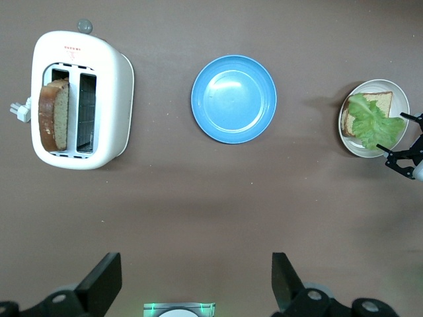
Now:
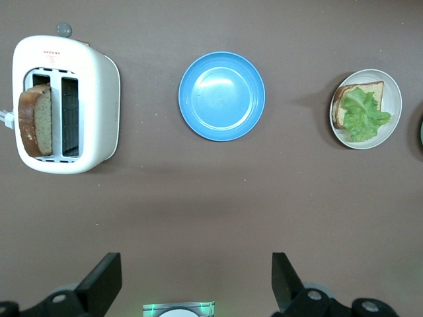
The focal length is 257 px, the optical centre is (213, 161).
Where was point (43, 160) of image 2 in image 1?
[57, 154]
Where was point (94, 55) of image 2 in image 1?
[114, 52]
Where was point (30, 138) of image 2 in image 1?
[48, 132]
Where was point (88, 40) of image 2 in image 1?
[107, 38]
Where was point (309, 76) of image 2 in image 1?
[320, 83]
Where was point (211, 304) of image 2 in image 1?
[211, 305]
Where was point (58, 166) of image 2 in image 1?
[71, 162]
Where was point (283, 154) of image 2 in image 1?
[290, 159]
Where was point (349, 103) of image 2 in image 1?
[359, 111]
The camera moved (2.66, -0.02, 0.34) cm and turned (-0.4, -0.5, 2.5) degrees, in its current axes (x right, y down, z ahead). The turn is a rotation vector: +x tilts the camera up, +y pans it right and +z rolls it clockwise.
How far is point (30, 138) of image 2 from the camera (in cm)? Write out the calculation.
Match in image 1: (48, 132)
Lens distortion: small
With the camera's turn undone = (48, 132) rotated by (0.4, 0.5, -2.5) degrees = (50, 137)
Parallax in x = 50 − 30 = 20 px
Pixels from centre = 50 − 213 = -163 px
Depth = (focal length × move right − pixels from centre × move ahead) / parallax = (257 × 2.66 − (-163) × 0.34) / 20 = (683.62 − (-55.42)) / 20 = 739.04 / 20 = 37.0 cm
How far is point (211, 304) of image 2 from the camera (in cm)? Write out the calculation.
Match in image 1: (211, 305)
Lens distortion: small
With the camera's turn undone = (211, 305) rotated by (0.4, 0.5, -2.5) degrees = (219, 303)
Parallax in x = 219 − 211 = 8 px, too small to triangulate
Depth ≈ 71.8 cm
